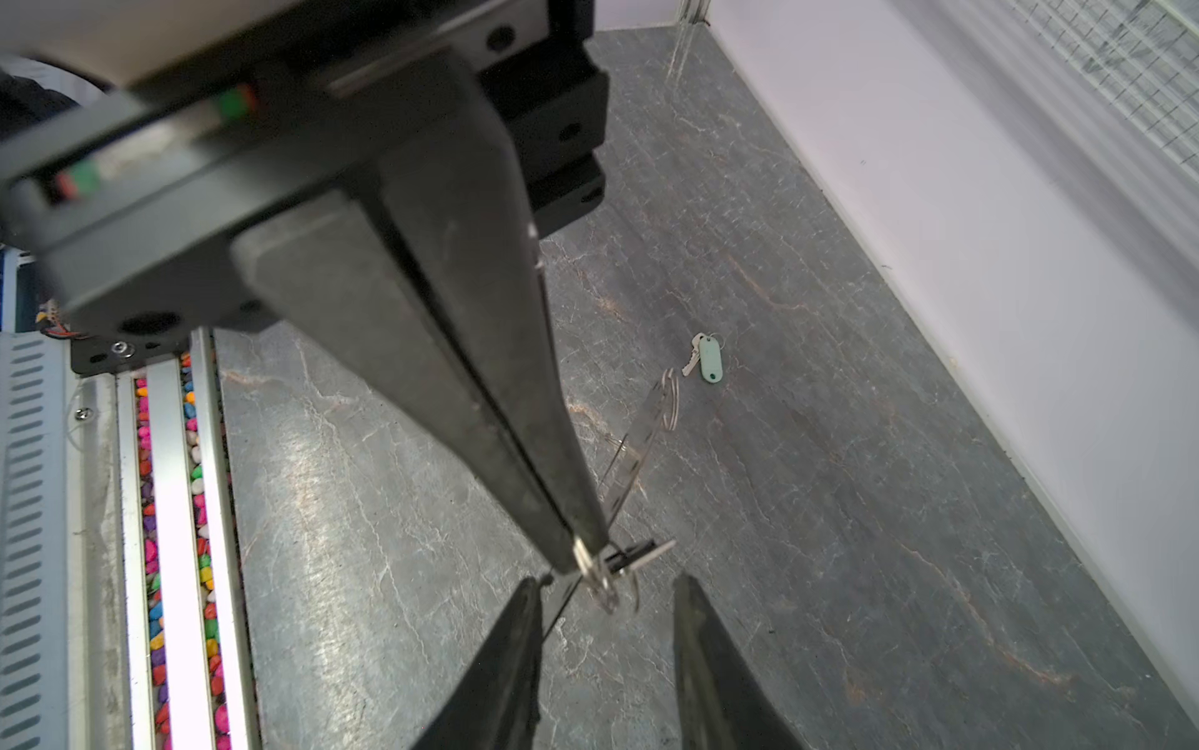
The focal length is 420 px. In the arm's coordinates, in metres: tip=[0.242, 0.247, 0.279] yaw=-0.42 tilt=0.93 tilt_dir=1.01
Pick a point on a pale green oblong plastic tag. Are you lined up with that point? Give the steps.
Pale green oblong plastic tag: at (709, 350)
Going straight down, the gripper lands at: (539, 590)
Gap right in the image ~ 0.162 m
Gap up in the image ~ 0.213 m
Image right, in the arm's axes = (cos(yaw), sin(yaw)) = (cos(-0.42), sin(-0.42)) = (0.913, -0.408)
Image up, in the arm's axes = (-sin(yaw), cos(yaw)) = (0.408, 0.913)
Move = gap right * image right + gap up * image up = 0.162 * (0.913, -0.408) + 0.213 * (0.408, 0.913) = (0.235, 0.128) m
New position = tip + move = (0.242, 0.247) + (0.235, 0.128) = (0.477, 0.375) m
Distance to move = sqrt(0.235**2 + 0.128**2) = 0.268 m
Lined up (within 0.02 m)? 0.268 >= 0.02, so no
